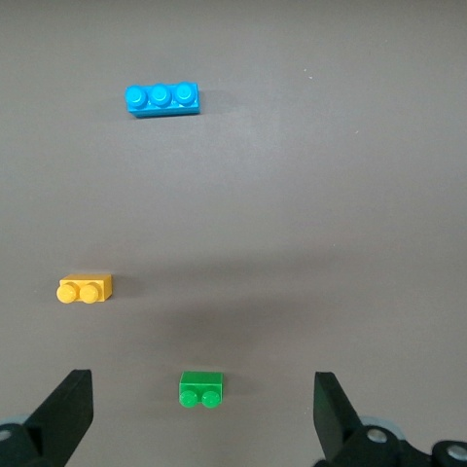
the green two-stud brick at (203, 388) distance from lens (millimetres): 552
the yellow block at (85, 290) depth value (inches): 20.5
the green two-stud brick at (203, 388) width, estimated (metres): 0.064
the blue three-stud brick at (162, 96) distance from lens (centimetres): 48.7
